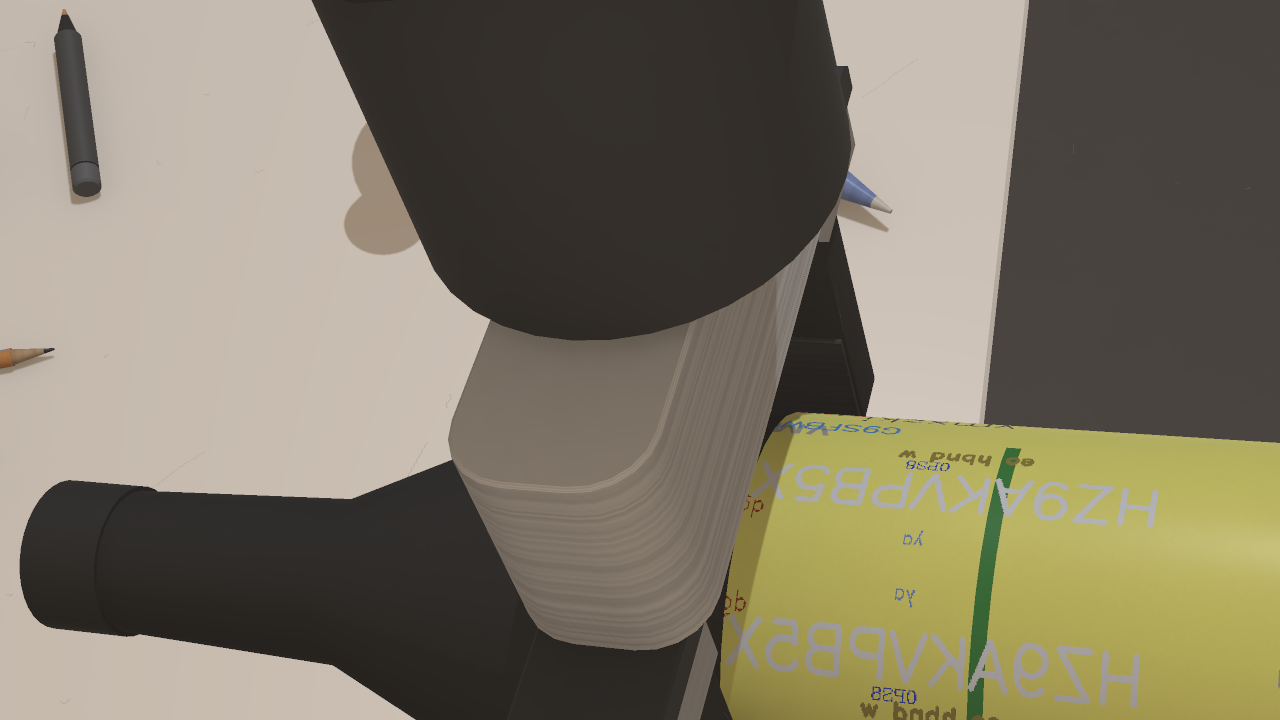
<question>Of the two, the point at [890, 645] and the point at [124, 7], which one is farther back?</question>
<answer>The point at [124, 7]</answer>
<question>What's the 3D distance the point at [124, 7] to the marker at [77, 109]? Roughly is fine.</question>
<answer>74 millimetres</answer>
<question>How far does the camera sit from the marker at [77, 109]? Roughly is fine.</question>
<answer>920 millimetres</answer>
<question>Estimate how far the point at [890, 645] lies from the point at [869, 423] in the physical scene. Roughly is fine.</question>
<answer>47 millimetres</answer>
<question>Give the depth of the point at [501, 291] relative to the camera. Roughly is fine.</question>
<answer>270 millimetres</answer>
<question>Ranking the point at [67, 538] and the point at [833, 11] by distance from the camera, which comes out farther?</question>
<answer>The point at [833, 11]</answer>
